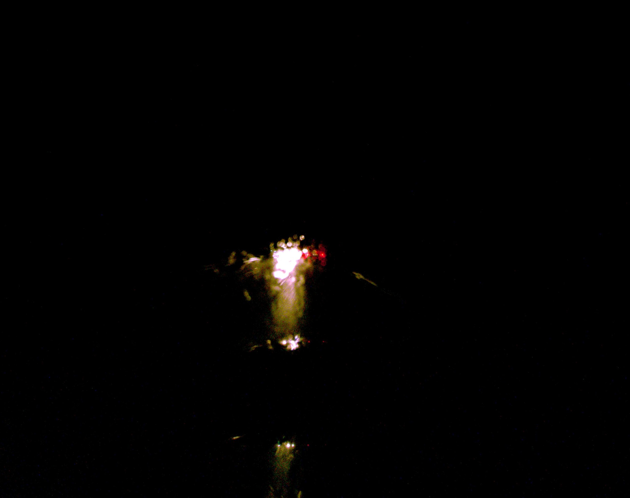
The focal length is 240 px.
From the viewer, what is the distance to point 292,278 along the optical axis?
1214 cm

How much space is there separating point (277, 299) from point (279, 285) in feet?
9.85

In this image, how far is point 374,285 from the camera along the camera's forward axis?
9152 millimetres

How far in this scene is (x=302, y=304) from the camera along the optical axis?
662 centimetres

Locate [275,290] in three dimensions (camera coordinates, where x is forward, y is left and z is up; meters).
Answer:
(8.69, 1.60, -1.56)

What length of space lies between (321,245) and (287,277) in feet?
36.9

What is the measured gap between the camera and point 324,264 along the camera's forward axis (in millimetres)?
23226

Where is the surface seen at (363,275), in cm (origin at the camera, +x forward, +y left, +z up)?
(1216, -225, -140)

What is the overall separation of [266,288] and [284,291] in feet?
4.42

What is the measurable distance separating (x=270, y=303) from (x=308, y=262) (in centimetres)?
1679

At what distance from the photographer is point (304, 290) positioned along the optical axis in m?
8.46

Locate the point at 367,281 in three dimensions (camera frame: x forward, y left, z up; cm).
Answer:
(992, -204, -140)

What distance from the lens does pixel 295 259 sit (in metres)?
32.6

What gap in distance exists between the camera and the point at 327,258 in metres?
23.5

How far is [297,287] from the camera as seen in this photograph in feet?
30.1

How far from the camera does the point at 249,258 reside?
1585 inches
